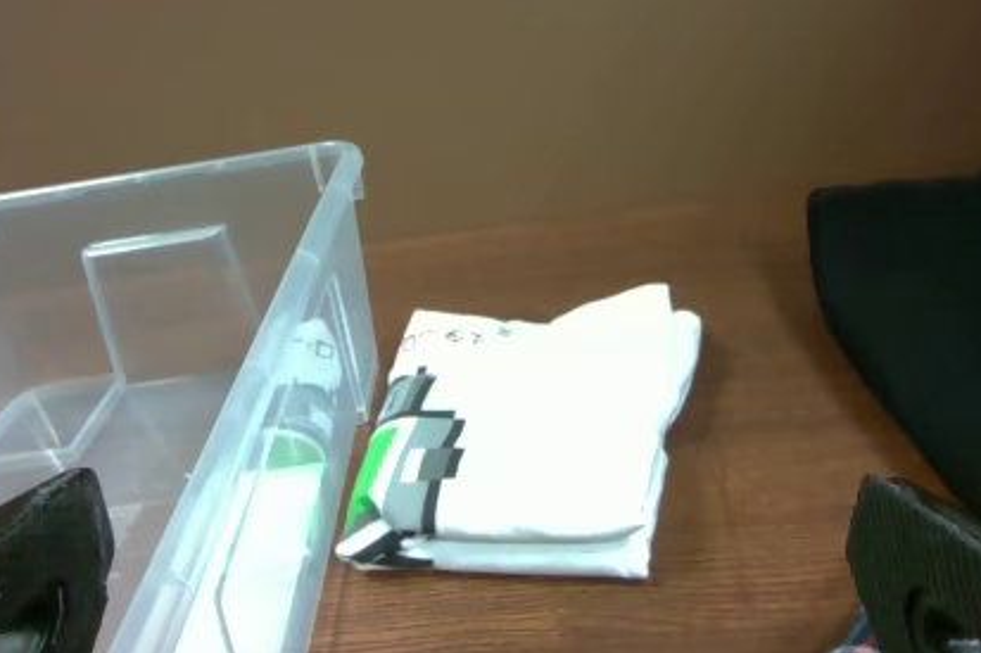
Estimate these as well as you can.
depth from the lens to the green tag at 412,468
33cm
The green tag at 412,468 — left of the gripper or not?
yes
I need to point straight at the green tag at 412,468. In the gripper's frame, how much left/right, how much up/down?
left: 4cm, down: 16cm
